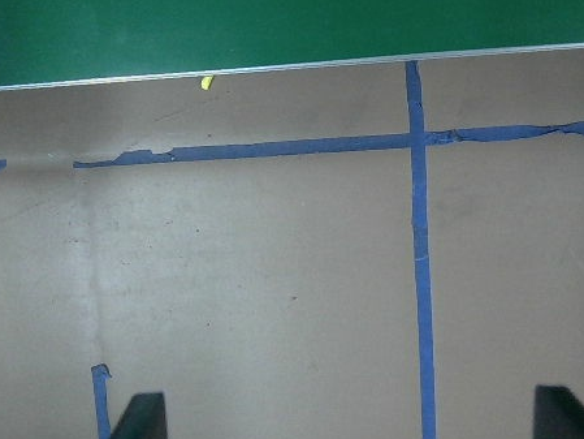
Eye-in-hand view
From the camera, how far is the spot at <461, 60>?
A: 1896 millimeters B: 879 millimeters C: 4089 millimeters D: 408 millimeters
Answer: D
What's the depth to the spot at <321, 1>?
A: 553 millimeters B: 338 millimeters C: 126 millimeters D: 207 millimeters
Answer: B
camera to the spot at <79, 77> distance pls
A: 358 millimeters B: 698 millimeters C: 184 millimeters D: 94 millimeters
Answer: A
